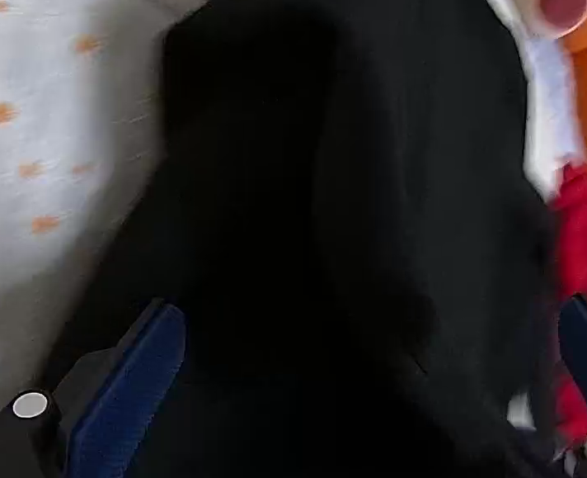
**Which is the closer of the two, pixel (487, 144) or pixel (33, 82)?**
pixel (33, 82)

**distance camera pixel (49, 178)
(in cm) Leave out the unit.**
13.6

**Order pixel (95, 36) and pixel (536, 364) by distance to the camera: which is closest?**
pixel (95, 36)

